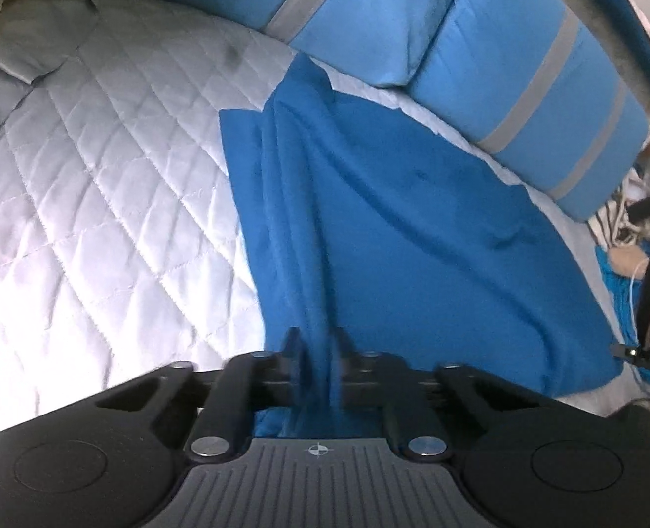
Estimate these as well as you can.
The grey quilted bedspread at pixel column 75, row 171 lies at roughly one hundred eighty-six millimetres from the camera.
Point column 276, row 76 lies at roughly three hundred sixty-seven millimetres from the camera.
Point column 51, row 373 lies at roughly one hundred thirty millimetres from the camera.
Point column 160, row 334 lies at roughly one hundred seventy millimetres from the camera.
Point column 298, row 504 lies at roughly forty-seven millimetres from the camera.
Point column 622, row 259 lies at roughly six hundred forty-seven millimetres from the camera.
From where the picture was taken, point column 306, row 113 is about two hundred seventy-six millimetres away.
